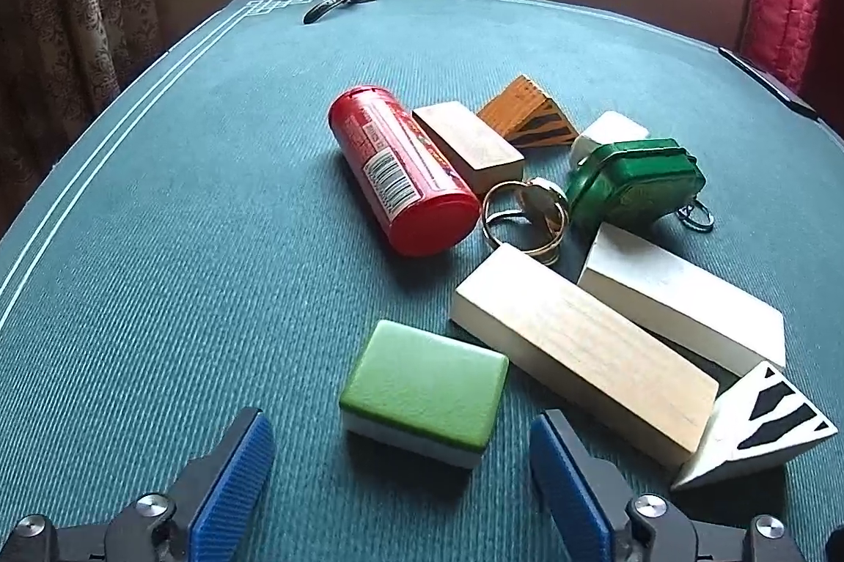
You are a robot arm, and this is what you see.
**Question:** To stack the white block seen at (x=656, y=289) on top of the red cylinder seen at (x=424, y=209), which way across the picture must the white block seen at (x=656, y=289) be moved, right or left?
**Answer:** left

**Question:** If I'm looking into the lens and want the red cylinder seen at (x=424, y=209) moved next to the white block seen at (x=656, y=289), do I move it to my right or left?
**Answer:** left

